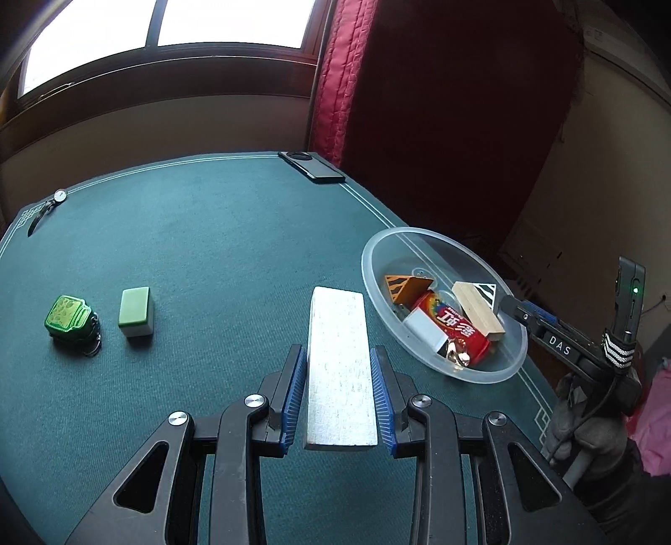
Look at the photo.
Prompt: To check whether a tray fits between them, you run a ruler from the red packet seen at (455, 326) toward the wooden block seen at (341, 406). Which way in the picture does it point, left or right?
Response: left

Prompt: Which side of the wooden block seen at (341, 406) would I tap, right or left as seen in the image, to move it closer to the red packet seen at (455, 326)?
Response: left

